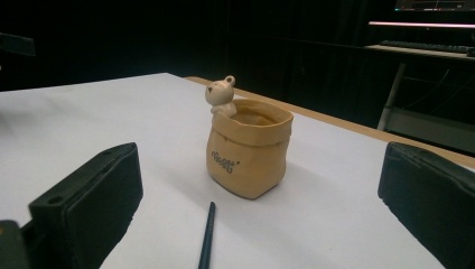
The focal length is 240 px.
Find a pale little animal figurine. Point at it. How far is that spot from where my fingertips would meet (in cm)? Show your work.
Where the fingertips would meet: at (256, 148), depth ~ 11.2 cm
Pale little animal figurine: at (220, 90), depth ~ 22.0 cm
Forward = object depth - fingertip depth = 22.0 - 11.2 = 10.8 cm
Right of the fingertips ~ -2.4 cm
Down from the fingertips ~ -4.6 cm
Straight-line distance = sqrt(forward**2 + right**2 + down**2) = sqrt(10.8**2 + (-2.4)**2 + (-4.6)**2) = 12.0 cm
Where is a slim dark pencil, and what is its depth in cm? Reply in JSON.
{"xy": [206, 247], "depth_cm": 18.1}
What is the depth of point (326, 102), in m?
2.043
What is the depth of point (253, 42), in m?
1.385
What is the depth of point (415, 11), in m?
1.353
